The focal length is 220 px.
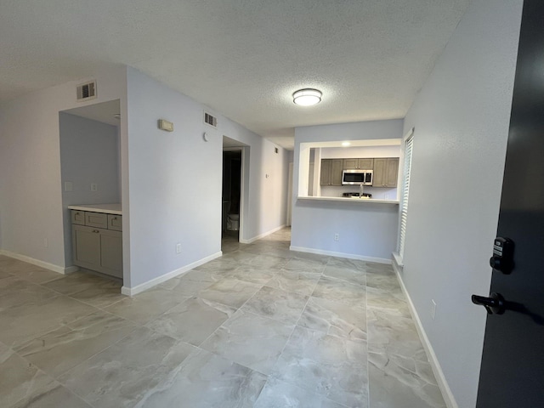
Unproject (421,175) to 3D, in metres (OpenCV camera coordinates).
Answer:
(1.54, -0.29, 2.24)

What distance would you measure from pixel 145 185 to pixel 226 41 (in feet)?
5.72

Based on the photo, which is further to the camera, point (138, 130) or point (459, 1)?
point (138, 130)

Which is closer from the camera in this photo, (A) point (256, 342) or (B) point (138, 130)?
(A) point (256, 342)

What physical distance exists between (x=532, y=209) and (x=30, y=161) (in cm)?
505

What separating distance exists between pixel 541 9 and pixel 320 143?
369 cm

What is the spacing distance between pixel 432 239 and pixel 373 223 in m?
2.24

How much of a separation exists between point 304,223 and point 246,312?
2.58 metres

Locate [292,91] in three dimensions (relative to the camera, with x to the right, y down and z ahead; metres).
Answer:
(0.26, -1.42, 2.75)

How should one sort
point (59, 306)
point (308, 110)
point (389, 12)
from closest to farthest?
point (389, 12), point (59, 306), point (308, 110)

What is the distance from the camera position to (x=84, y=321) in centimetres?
198

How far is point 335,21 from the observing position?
1.59 m

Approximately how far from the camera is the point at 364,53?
6.44 ft

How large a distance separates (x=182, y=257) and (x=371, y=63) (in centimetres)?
328

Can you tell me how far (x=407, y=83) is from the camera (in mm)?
2451

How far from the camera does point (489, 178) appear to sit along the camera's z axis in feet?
3.42

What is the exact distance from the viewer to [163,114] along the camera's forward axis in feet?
8.84

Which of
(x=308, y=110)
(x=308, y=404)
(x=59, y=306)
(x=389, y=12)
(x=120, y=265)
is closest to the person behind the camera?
(x=308, y=404)

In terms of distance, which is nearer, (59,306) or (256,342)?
(256,342)

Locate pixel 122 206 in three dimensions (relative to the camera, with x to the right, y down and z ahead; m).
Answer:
(-1.65, 0.03, 2.40)

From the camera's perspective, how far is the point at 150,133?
256cm

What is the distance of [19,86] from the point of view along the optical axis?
2838 millimetres

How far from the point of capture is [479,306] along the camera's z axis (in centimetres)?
106
